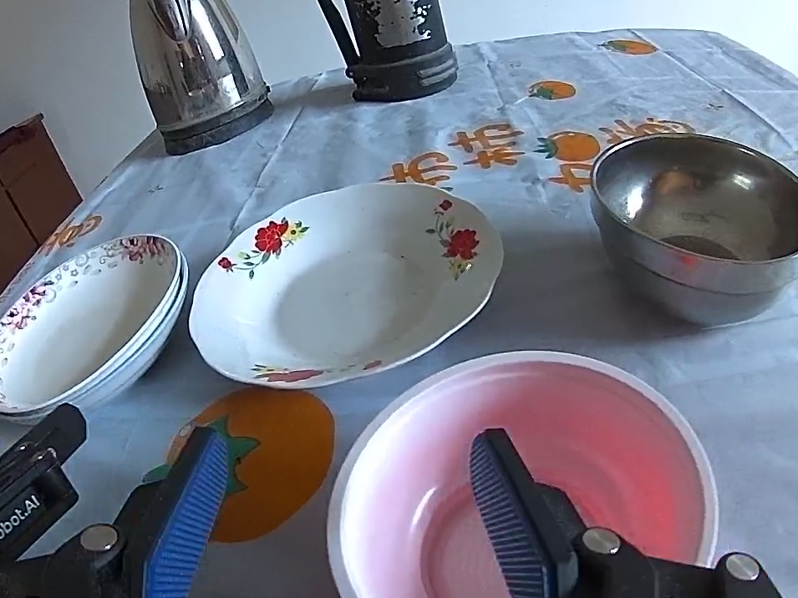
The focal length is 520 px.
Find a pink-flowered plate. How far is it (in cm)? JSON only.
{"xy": [351, 281], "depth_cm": 31.8}
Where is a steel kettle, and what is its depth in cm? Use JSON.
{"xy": [203, 82], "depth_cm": 58.6}
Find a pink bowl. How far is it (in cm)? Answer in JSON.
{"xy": [416, 575], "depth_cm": 16.8}
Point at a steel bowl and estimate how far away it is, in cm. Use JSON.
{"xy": [709, 229], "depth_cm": 22.7}
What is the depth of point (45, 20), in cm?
175.3
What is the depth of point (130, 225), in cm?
49.1
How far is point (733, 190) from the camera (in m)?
0.222
